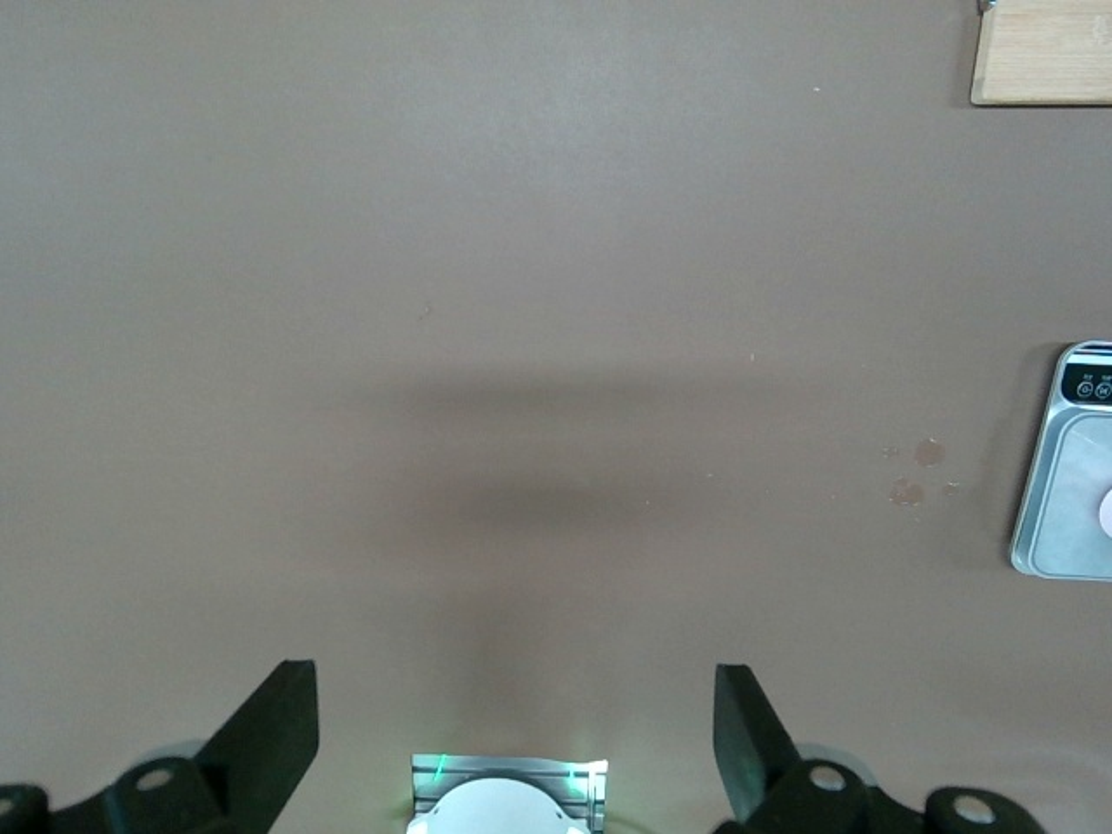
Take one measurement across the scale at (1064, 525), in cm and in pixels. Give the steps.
Physical size ≈ 18.6 cm
Edge pixels: (1061, 358), (1061, 577)
Size in the image = 577 − 358 = 219 px
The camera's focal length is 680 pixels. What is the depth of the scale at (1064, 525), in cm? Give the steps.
Depth = focal length × physical size ÷ size in the image = 680 × 18.6 ÷ 219 = 57.8 cm
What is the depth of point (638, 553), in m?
0.600
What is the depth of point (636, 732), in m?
0.657
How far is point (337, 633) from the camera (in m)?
0.632
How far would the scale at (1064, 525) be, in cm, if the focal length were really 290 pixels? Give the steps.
Depth = focal length × physical size ÷ size in the image = 290 × 18.6 ÷ 219 = 24.6 cm
